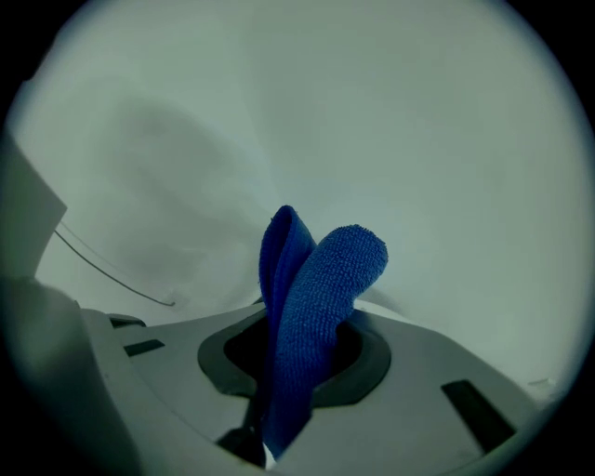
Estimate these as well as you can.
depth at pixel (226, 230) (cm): 49.1
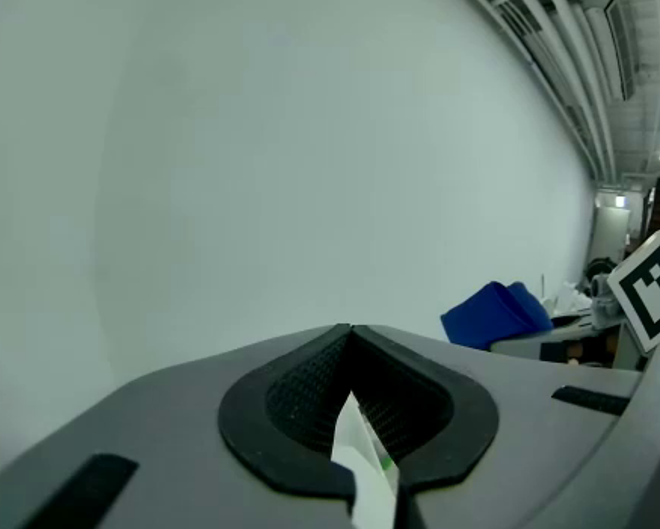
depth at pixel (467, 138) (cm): 94.7
